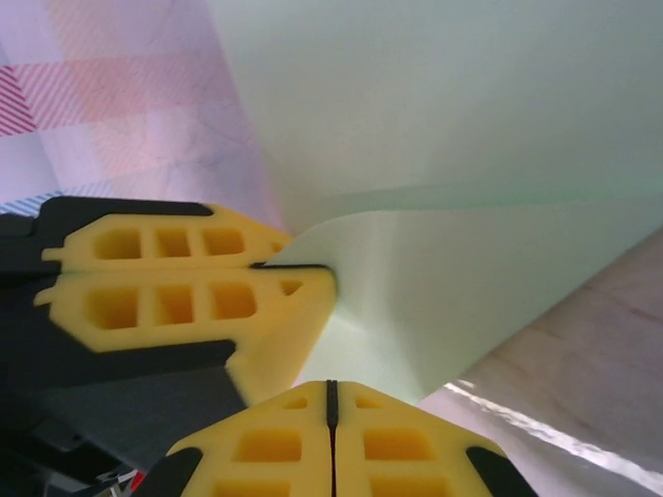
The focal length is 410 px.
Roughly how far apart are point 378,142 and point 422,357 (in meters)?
0.05

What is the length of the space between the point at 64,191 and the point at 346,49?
581mm

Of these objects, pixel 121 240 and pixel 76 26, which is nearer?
pixel 121 240

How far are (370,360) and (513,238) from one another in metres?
0.06

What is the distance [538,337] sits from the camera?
2.85 inches

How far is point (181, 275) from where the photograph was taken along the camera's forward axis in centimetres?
9.1

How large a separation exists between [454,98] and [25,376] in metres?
0.09

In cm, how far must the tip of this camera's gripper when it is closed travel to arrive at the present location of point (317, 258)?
3.5

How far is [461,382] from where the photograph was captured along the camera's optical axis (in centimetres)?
9.1

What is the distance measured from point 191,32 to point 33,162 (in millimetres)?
571

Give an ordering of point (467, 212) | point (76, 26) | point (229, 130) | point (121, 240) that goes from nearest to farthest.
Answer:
1. point (467, 212)
2. point (121, 240)
3. point (229, 130)
4. point (76, 26)

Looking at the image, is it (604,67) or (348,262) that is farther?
(348,262)

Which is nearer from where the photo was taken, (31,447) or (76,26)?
(31,447)

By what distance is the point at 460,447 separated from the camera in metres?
0.06

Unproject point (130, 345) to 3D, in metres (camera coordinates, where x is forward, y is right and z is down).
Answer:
(0.076, -0.037, 0.018)

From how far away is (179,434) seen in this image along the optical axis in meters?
0.09

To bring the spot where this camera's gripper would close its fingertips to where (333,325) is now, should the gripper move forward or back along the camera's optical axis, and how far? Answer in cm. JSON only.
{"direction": "forward", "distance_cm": 2.4}

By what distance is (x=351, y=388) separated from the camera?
8.4 cm

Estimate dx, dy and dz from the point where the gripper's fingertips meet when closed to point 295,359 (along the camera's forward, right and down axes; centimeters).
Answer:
(0.7, -0.9, -0.8)

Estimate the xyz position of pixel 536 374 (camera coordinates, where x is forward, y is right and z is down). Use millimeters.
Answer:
(75, 39, 23)

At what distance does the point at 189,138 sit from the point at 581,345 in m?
0.15

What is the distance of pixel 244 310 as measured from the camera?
0.318 feet

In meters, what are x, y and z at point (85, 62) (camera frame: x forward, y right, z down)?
(0.237, -0.142, -0.110)

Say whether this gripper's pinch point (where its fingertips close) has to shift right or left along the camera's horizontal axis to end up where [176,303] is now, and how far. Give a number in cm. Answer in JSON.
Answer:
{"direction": "left", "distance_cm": 3.5}

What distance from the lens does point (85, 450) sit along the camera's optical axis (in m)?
0.10

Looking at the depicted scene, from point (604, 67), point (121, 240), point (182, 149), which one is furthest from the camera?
point (182, 149)

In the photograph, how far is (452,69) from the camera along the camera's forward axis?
67 millimetres
